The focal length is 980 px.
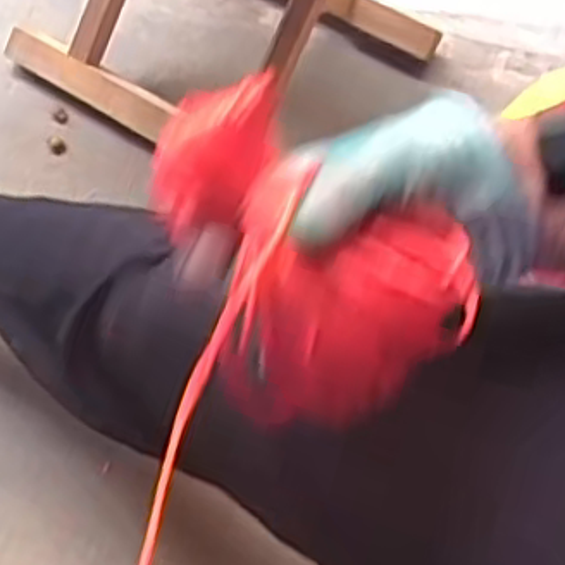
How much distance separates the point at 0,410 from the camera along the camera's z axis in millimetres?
787

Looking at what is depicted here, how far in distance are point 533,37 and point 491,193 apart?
28.56 inches

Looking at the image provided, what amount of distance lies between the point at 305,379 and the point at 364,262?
5.0 centimetres

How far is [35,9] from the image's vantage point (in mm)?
1006

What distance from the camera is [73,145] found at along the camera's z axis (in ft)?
3.002

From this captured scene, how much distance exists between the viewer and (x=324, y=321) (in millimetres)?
376

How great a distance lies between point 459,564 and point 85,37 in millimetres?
663

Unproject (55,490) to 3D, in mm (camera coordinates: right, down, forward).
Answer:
(-177, 161, 764)

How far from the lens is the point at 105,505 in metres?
0.763

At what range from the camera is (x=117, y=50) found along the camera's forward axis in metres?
0.959

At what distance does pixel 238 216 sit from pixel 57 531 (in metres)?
0.451

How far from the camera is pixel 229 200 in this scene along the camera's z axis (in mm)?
380

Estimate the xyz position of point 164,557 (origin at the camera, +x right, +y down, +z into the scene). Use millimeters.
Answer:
(-88, 202, 738)

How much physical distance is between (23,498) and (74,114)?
14.64 inches

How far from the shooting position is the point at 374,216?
38.1cm

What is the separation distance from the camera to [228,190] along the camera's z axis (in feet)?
1.238

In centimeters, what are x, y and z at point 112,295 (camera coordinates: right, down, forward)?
(-10.4, 0.8, 59.7)
